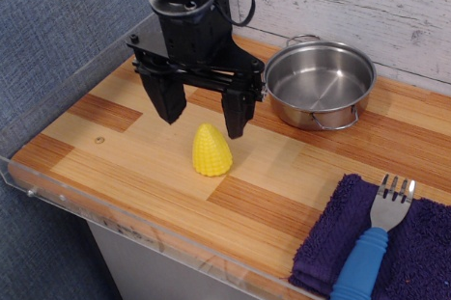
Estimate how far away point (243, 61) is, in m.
0.394
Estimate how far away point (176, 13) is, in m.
0.355
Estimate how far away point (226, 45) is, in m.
0.406
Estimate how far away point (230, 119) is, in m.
0.416
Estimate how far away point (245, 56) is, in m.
0.398
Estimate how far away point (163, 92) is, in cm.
42.9
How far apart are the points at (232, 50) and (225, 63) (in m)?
0.014
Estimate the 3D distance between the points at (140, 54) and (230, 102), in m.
0.077
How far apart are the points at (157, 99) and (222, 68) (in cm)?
6.9
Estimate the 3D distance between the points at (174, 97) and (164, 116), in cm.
1.6
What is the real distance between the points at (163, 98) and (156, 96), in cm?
0.5
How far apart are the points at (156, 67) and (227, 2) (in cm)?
7.0
